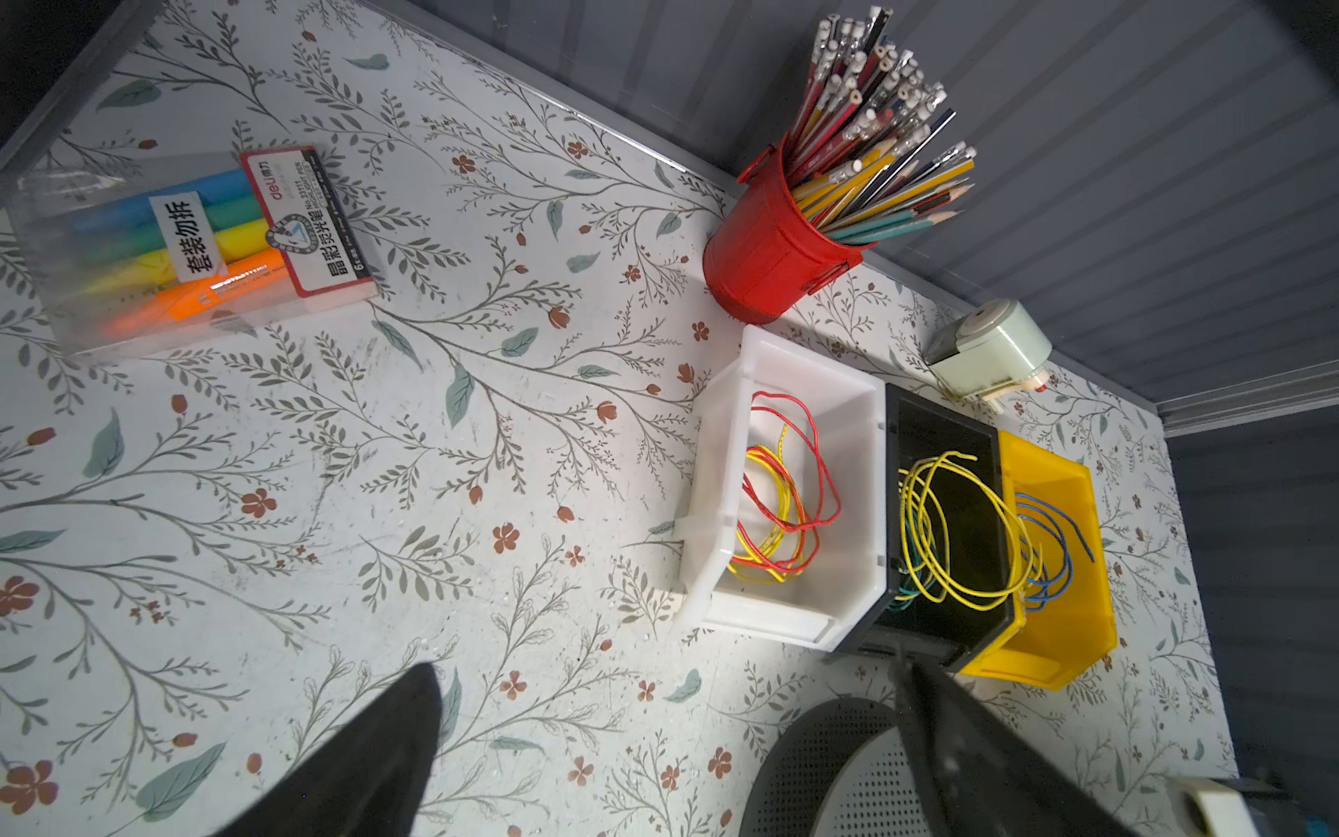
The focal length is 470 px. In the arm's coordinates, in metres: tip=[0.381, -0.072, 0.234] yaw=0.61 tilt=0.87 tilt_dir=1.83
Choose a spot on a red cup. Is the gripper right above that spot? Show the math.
Red cup: pixel (769, 259)
Where the gripper would land: (527, 628)
Error right in the picture ≈ 0.143 m
Error up in the picture ≈ 0.236 m
Picture right, in the arm's axes = (cos(yaw), sin(yaw)) = (cos(0.61), sin(0.61)) = (0.820, 0.573)
Picture up, in the arm's axes = (-sin(yaw), cos(yaw)) = (-0.573, 0.820)
Move = error right × picture right + error up × picture up = 0.143 × (0.820, 0.573) + 0.236 × (-0.573, 0.820) = (-0.018, 0.275) m
New position = tip + move = (0.381, -0.072) + (-0.018, 0.275) = (0.363, 0.203) m
Length of the move = √((-0.018)² + 0.275²) = 0.276 m
Lined up (within 0.02 m)? 0.276 ≥ 0.02, so no
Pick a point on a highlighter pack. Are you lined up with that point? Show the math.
Highlighter pack: pixel (183, 254)
Where the gripper would land: (527, 628)
Error right in the picture ≈ -0.198 m
Error up in the picture ≈ 0.180 m
Picture right, in the arm's axes = (cos(yaw), sin(yaw)) = (cos(0.61), sin(0.61)) = (0.820, 0.573)
Picture up, in the arm's axes = (-sin(yaw), cos(yaw)) = (-0.573, 0.820)
Move = error right × picture right + error up × picture up = -0.198 × (0.820, 0.573) + 0.180 × (-0.573, 0.820) = (-0.265, 0.034) m
New position = tip + move = (0.381, -0.072) + (-0.265, 0.034) = (0.116, -0.038) m
Length of the move = √((-0.265)² + 0.034²) = 0.267 m
Lined up (within 0.02 m)? 0.267 ≥ 0.02, so no
